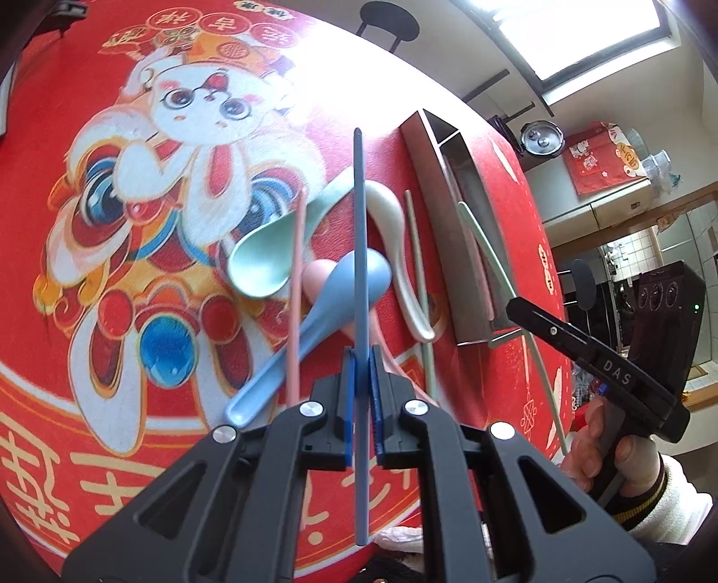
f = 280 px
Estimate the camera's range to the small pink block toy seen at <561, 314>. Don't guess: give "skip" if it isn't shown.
skip
For this image, determine the depth of the spot at <348, 320>.
6.8 in
Find a blue spoon. Give the pixel, then the depth in inches. Don't guess: give "skip" if it isn't shown.
<314, 323>, 6.3 in
Point to a mint spoon, then give the depth in inches. Don't guess: give "skip" if it isn't shown.
<265, 260>, 6.1 in
Locate a blue chopstick and estimate the distance from the camera (inches). Don't guess: give "skip" if it isn't shown.
<358, 233>, 4.7 in
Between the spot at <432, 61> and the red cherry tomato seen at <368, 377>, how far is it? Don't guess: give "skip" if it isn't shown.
skip
Is a cream spoon visible?
yes
